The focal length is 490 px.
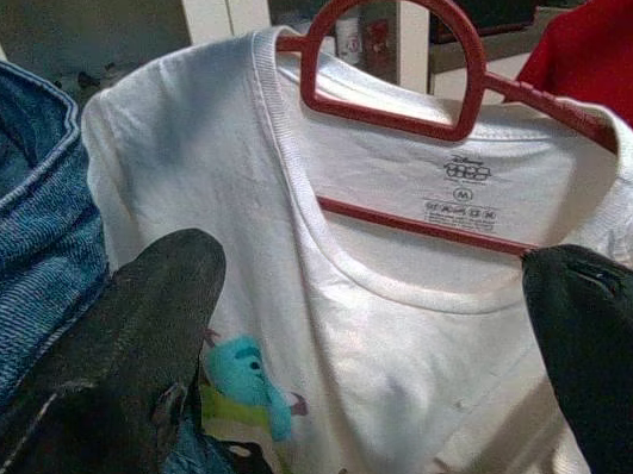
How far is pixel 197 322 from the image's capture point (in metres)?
0.089

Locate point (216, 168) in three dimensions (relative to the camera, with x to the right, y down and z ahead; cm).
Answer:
(-5.8, -4.0, 28.5)

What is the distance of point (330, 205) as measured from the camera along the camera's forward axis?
272mm

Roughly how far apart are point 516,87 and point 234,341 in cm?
25.2

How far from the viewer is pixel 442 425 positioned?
0.298m

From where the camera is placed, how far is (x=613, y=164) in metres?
0.206

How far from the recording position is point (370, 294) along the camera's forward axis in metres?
0.277

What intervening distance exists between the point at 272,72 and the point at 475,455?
10.20 inches

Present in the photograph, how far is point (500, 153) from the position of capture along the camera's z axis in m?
0.223

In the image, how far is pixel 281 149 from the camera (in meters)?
0.258

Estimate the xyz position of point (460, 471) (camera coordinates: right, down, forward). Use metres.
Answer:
(0.094, 0.152, 0.317)

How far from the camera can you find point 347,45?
99.5cm

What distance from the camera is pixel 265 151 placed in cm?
26.4

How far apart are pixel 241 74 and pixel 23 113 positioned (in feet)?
0.414

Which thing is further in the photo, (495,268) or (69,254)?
(495,268)

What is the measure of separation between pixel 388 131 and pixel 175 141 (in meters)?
0.130

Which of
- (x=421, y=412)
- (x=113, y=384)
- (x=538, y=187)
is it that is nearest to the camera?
(x=113, y=384)

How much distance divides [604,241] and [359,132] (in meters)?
0.124

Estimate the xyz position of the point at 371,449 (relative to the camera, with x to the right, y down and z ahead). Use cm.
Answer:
(3.6, 13.7, 31.7)

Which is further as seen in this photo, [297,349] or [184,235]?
[297,349]

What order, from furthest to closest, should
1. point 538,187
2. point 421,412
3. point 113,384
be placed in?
point 421,412
point 538,187
point 113,384

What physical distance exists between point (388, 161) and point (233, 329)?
0.584 feet

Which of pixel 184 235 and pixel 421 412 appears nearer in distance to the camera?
pixel 184 235
